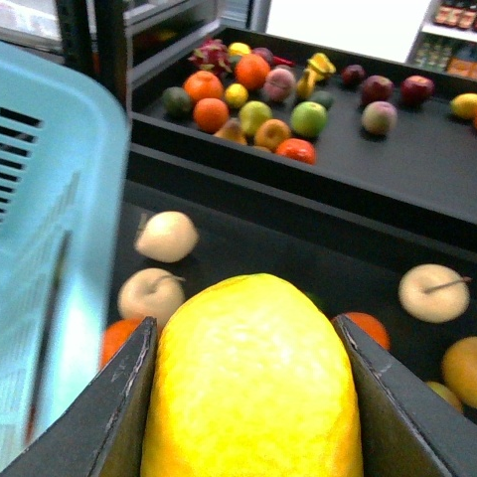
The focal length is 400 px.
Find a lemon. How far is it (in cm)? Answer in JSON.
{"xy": [254, 397], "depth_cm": 7.4}
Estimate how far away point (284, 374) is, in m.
0.076
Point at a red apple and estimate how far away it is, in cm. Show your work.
Position in the image: (415, 88)
Opposite edges: (417, 75), (417, 105)
Size in pixels = 105 − 75 = 30 px
True size ≈ 8.5 cm
Distance from the camera = focal length × true size / size in pixels = 400 × 8.5 / 30 = 113.3 cm
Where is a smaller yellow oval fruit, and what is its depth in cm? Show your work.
Position in the image: (466, 104)
Opposite edges: (469, 93), (469, 119)
Size in pixels = 119 − 93 = 26 px
True size ≈ 6.9 cm
Distance from the camera = focal length × true size / size in pixels = 400 × 6.9 / 26 = 106.2 cm
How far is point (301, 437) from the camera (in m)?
0.072
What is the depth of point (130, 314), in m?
0.486
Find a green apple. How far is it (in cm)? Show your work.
Position in the image: (307, 119)
Opposite edges: (291, 113), (325, 125)
Size in pixels = √((325 − 291)² + (125 − 113)²) = 36 px
True size ≈ 8.3 cm
Distance from the camera = focal length × true size / size in pixels = 400 × 8.3 / 36 = 92.2 cm
